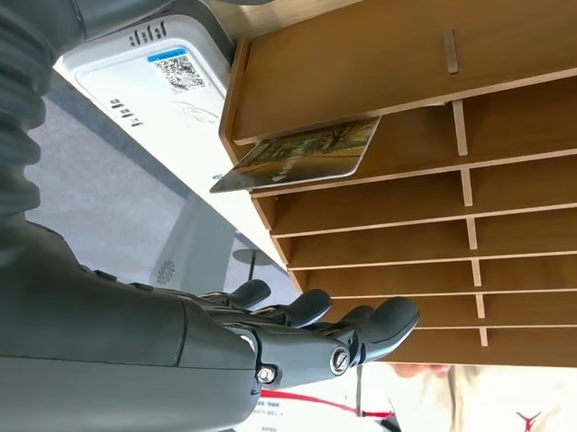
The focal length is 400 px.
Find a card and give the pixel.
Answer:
(299, 156)

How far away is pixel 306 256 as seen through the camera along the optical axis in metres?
0.24

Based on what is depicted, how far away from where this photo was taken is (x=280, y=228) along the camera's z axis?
0.23 meters

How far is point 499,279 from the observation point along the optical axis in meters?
0.22

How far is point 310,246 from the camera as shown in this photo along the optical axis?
243mm

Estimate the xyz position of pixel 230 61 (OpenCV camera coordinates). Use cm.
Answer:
(-3.1, -8.4, 21.9)

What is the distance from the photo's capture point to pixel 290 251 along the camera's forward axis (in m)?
0.24

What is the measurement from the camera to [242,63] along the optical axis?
0.682 ft

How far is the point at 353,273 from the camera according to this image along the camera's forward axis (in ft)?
0.84

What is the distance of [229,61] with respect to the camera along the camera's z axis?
0.717ft
